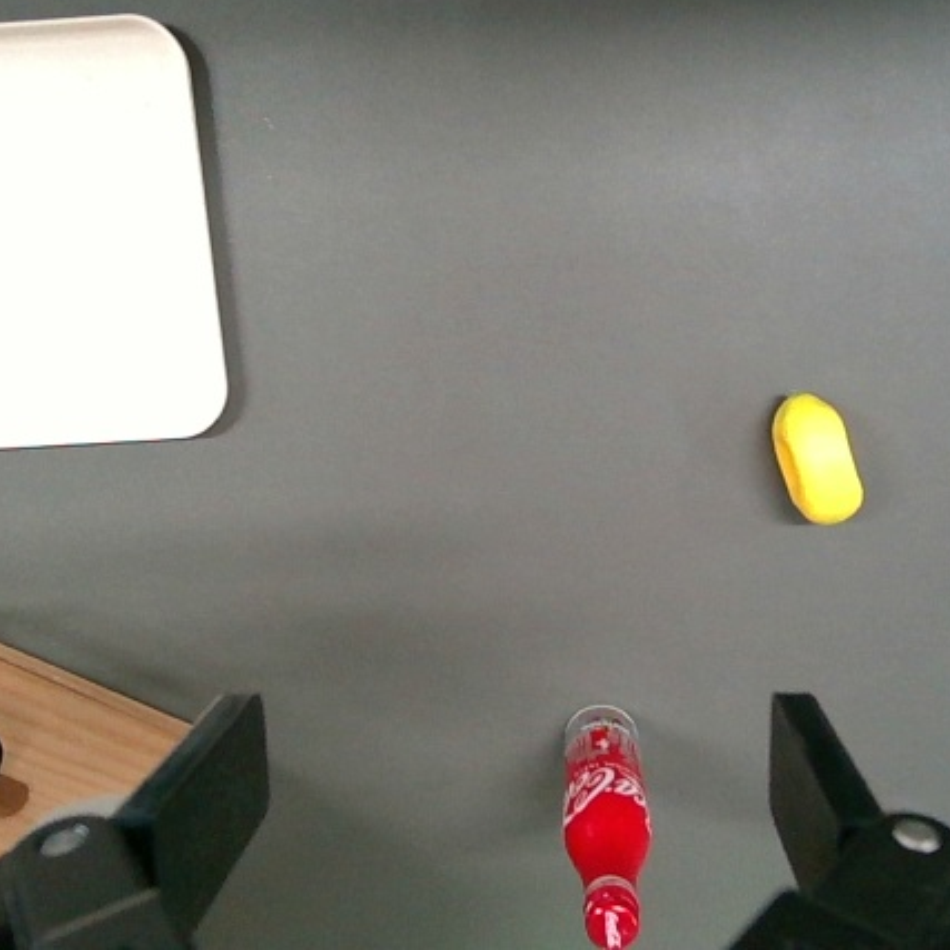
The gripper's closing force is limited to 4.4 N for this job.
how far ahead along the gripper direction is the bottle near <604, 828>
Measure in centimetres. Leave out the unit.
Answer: 30.5
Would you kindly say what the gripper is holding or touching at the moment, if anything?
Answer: The gripper doesn't appear to be holding anything, as its jaws are open and apart.
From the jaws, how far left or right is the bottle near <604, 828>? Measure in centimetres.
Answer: right 3.2
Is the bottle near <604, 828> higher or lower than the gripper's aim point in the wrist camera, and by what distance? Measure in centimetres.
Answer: down 22.1
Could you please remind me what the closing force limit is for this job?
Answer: 4.4 N
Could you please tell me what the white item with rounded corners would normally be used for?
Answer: Holding or carrying things
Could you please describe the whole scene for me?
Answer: A grey surface is seen from above, with a white tray-like item at the upper left, a smooth yellow object on the right and a red Coca-Cola bottle near the bottom. Part of a wooden item shows at the lower left, and two dark gripper jaws reach in from the bottom corners.
